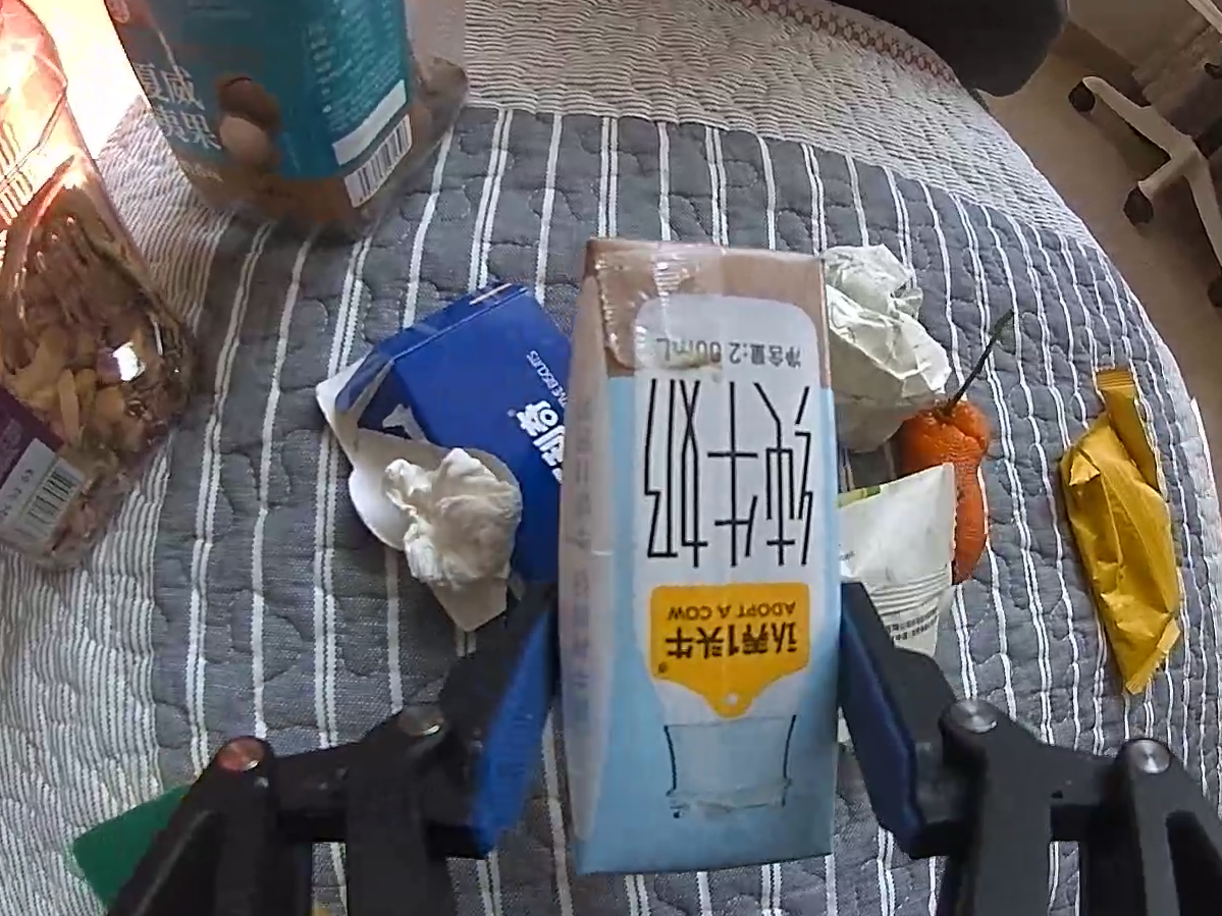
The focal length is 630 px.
> Now find how far the striped grey quilt at pixel x=236, y=602 is from the small milk carton at pixel x=700, y=538. Report lengths in centimeters.
14.2 cm
> need width of the small milk carton at pixel x=700, y=538
Report lengths in centimeters.
4.7 cm
> Out of the small milk carton at pixel x=700, y=538 and the striped grey quilt, which one is the farther away?
the striped grey quilt
